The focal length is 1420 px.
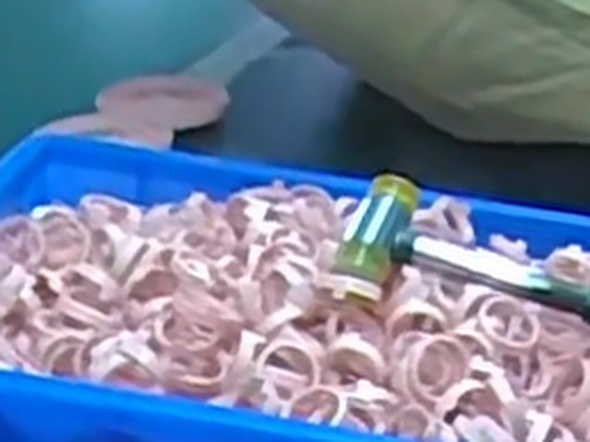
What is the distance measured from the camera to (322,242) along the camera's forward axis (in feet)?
2.17

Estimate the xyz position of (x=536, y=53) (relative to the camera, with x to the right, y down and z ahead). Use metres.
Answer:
(0.138, -0.096, 0.807)

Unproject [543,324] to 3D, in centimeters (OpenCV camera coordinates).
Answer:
(10.4, 4.4, 59.1)

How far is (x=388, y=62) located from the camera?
2.883ft

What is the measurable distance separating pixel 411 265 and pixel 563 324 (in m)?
0.07

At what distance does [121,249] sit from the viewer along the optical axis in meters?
0.63

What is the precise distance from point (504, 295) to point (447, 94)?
293 mm

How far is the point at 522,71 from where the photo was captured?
0.82 metres

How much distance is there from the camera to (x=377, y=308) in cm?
59.9

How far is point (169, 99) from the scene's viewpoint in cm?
97.9

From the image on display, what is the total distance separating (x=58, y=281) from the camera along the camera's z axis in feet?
2.07

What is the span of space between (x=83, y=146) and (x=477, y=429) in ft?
0.95

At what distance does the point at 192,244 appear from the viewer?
65.4cm

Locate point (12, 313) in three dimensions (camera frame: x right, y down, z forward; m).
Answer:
(-0.119, 0.039, 0.611)

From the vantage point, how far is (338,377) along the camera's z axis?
574 mm
